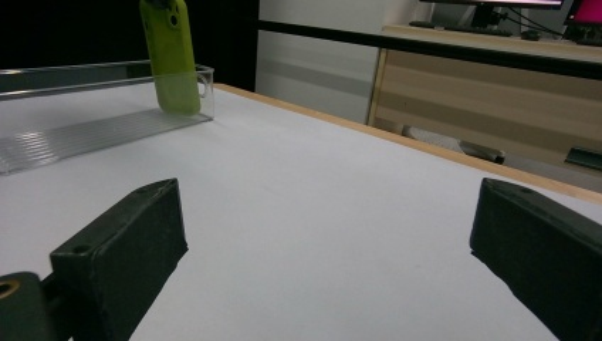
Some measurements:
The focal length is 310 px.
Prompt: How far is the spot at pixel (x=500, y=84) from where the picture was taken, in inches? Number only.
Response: 46.8

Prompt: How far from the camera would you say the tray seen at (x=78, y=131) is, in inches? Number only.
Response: 12.8

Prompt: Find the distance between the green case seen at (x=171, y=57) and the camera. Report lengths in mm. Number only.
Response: 421

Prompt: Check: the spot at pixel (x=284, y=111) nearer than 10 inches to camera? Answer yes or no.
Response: no

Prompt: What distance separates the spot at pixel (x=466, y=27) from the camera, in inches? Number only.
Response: 55.4

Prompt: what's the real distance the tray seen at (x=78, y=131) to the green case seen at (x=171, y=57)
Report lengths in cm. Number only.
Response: 15.9

